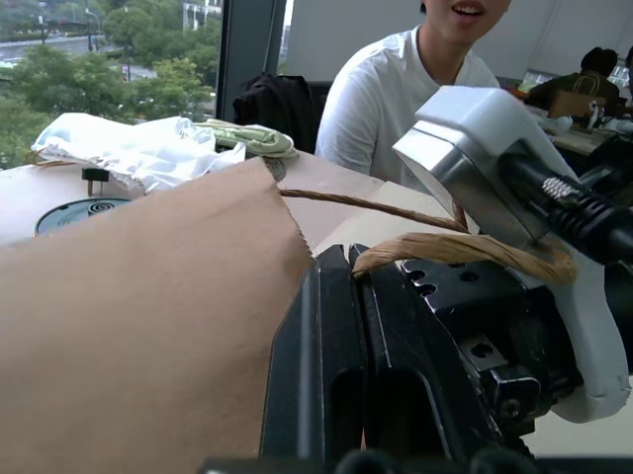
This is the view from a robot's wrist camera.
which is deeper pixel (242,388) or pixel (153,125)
Pixel (153,125)
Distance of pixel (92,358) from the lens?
92 mm
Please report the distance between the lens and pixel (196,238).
114 mm
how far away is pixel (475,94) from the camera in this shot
97 mm
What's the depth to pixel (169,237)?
115 mm
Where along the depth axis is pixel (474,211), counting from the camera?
106 mm
